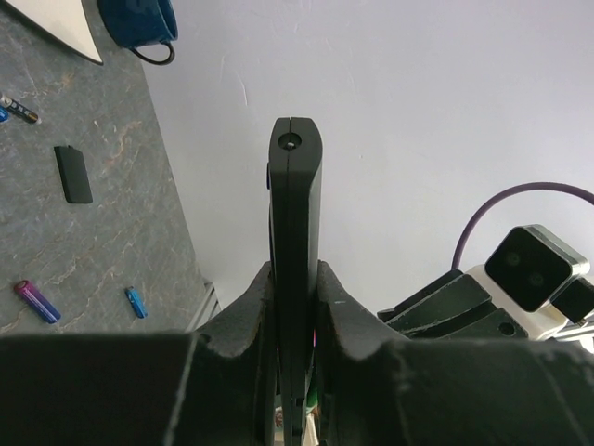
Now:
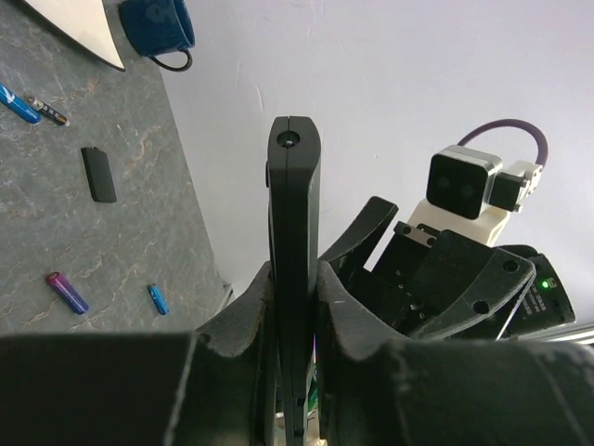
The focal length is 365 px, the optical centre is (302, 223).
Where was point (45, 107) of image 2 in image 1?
[13, 104]
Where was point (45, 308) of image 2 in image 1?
[13, 318]
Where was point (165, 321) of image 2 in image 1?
[143, 324]
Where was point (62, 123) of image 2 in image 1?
[33, 120]
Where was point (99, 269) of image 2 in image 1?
[73, 275]
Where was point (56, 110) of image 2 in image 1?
[26, 106]
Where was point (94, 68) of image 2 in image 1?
[69, 61]
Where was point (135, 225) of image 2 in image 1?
[112, 226]
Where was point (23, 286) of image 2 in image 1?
out of view
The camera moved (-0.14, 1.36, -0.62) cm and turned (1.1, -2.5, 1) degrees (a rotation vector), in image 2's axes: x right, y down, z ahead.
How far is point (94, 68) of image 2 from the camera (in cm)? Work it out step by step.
Same point in image 1: (69, 61)
Lens distortion: small
With the camera's turn undone = (69, 61) rotated by (-1.1, 2.5, -1) degrees = (90, 77)
Shift in y = 77 - 68 = 9 px, too small to triangulate
Depth: about 43.2 cm
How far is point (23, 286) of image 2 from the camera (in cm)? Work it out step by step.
Same point in image 1: out of view, so can't triangulate
Depth: about 26.1 cm
